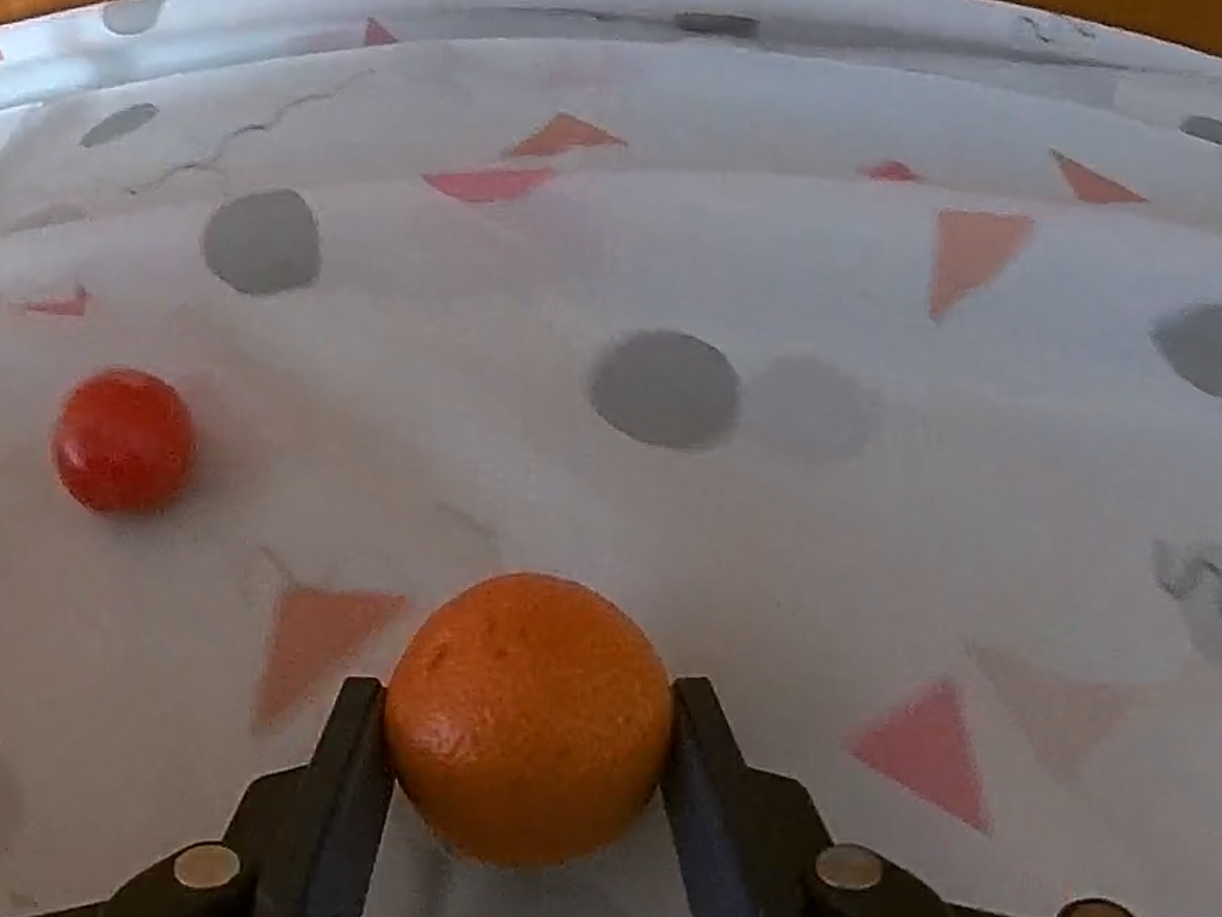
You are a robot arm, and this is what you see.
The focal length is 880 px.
To land on the orange @ (523, 696), should the tomato @ (121, 434) move up or down on screen?
a. up
b. down
=> b.
Estimate the width of the orange @ (523, 696): is it below 2 cm?
a. Yes
b. No
=> b.
To be centred horizontally in the shot, must the tomato @ (121, 434) move to the right or to the left?
a. right
b. left
=> a.
Does the tomato @ (121, 434) appear to the left or to the right of the orange @ (523, 696) in the frame?
a. left
b. right
=> a.
